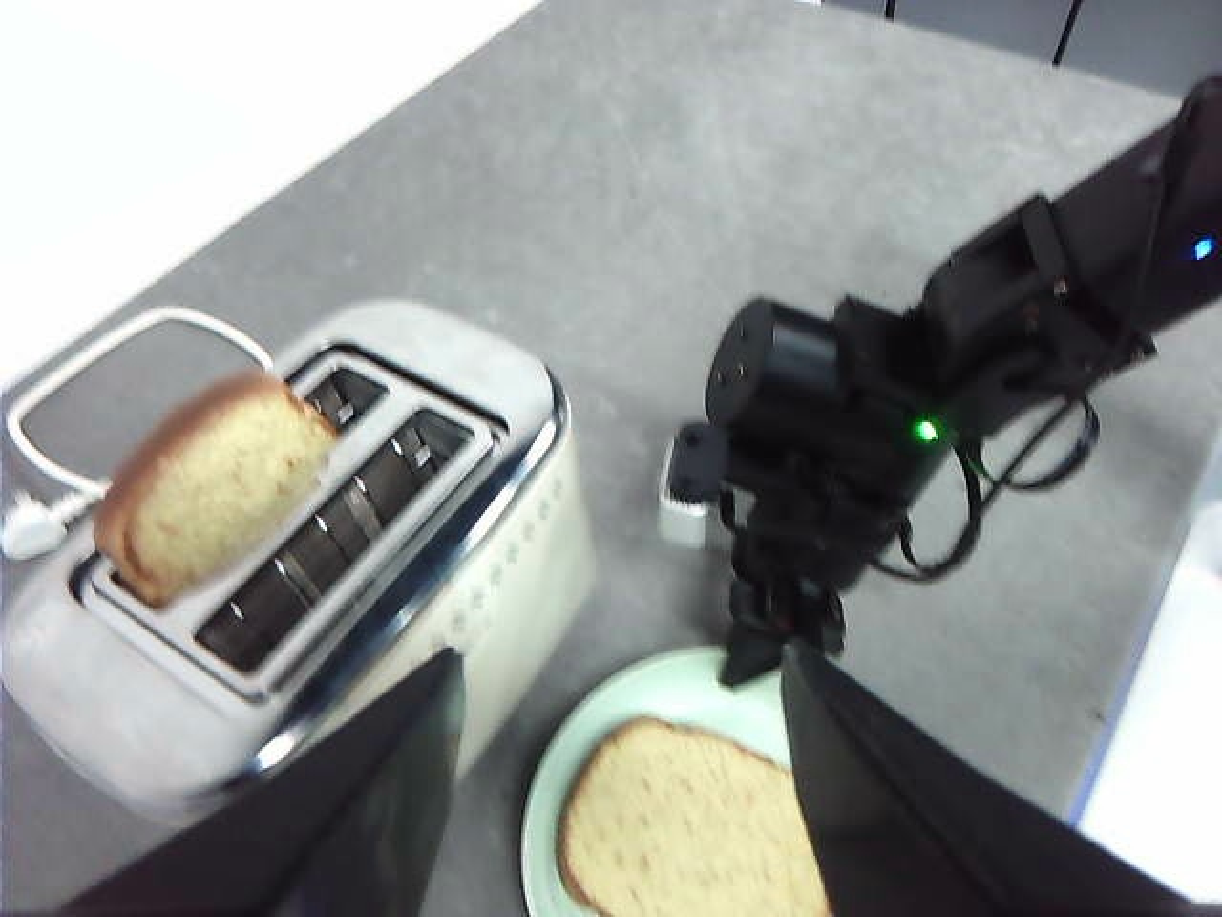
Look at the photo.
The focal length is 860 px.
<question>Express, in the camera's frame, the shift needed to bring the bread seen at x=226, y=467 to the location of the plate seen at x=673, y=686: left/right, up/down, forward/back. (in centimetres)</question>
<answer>right: 19.9, down: 13.1, forward: 14.1</answer>
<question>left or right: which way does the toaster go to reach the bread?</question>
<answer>left</answer>
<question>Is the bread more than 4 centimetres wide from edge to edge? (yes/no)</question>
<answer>Yes.</answer>
